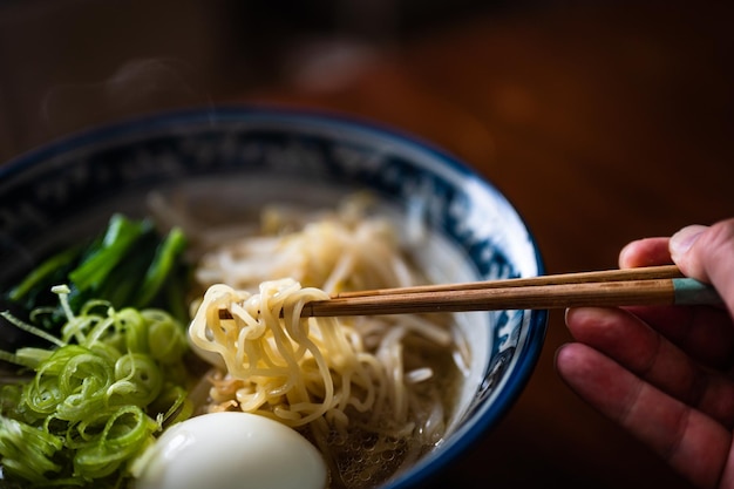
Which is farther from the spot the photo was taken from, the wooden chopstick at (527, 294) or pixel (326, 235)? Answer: pixel (326, 235)
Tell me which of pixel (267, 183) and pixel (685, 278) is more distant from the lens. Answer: pixel (267, 183)
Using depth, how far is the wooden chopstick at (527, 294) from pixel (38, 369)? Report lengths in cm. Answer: 16.2cm
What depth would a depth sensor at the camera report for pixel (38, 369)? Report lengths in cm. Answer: 37.2cm
